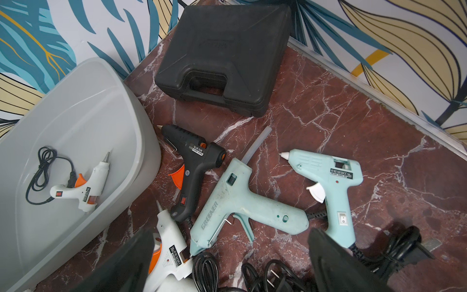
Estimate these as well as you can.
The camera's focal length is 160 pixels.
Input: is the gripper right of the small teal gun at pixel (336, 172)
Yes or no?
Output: No
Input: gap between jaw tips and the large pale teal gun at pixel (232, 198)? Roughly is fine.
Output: Approximately 7 inches
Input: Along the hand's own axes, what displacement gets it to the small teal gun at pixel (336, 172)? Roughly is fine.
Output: 6 inches right, 2 inches down, 5 inches forward
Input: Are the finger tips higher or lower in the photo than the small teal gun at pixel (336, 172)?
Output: Lower
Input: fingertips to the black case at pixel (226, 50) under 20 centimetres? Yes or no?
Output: No
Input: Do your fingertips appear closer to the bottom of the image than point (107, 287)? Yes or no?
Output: No
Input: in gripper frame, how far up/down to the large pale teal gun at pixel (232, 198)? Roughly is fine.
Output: 4 inches down
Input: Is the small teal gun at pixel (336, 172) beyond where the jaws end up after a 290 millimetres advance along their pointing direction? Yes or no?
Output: No
